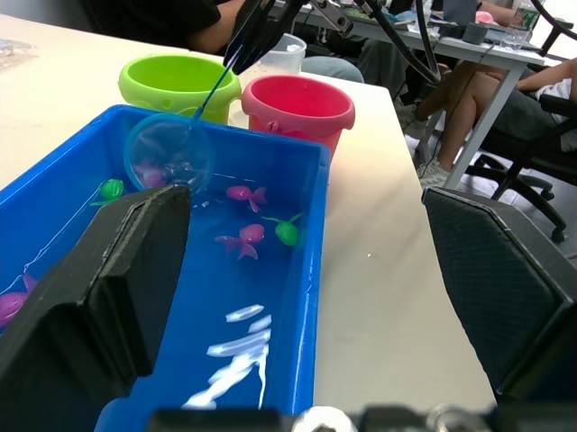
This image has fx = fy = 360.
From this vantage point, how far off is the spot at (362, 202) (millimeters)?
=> Around 382 mm.
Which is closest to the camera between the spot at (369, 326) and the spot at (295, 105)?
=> The spot at (369, 326).
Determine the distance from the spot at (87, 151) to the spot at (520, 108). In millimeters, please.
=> Around 1523 mm.
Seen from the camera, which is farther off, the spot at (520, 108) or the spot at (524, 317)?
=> The spot at (520, 108).
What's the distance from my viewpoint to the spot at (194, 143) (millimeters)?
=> Around 296 mm.
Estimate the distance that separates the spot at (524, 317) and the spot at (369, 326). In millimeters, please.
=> Around 200 mm.
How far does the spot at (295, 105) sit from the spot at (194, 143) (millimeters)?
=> Around 140 mm.
